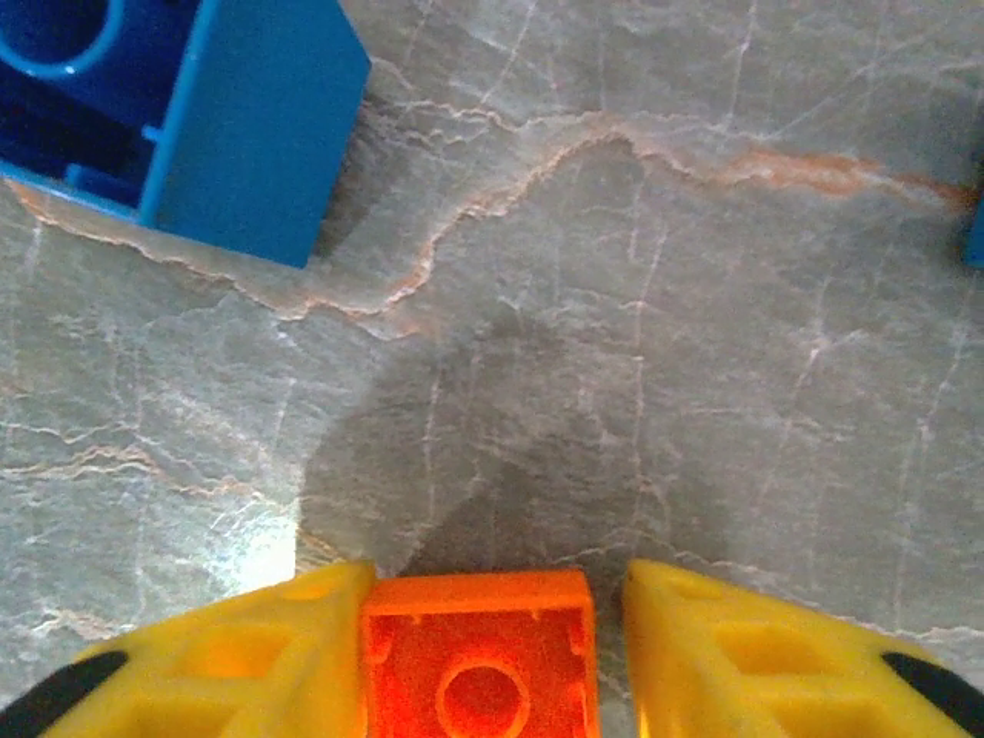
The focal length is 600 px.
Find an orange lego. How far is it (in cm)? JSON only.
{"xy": [477, 654], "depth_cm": 8.0}
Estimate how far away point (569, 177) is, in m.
0.091
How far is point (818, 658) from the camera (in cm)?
6.4
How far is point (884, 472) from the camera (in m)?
0.091
